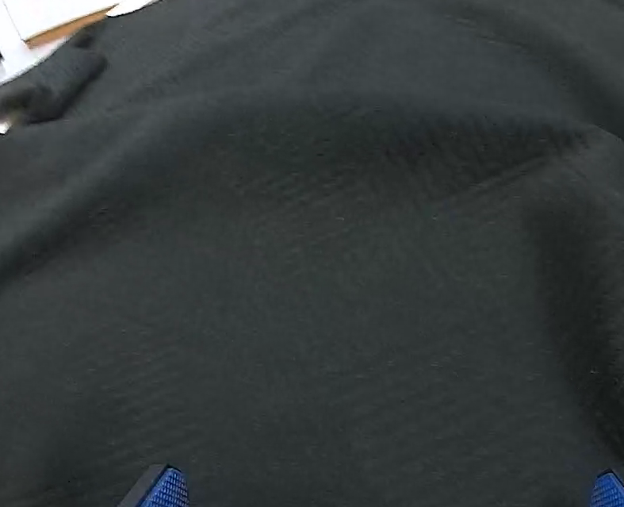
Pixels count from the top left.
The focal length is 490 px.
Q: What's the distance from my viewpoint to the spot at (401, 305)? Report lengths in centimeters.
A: About 15.6 centimetres from the camera.
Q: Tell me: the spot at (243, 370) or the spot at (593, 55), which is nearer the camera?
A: The spot at (243, 370) is closer to the camera.
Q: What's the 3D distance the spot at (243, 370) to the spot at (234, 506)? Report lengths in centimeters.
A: That's roughly 4.4 centimetres.
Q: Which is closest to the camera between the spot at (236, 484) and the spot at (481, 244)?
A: I'd say the spot at (236, 484).
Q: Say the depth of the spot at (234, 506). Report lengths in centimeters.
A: It's 12.5 centimetres away.
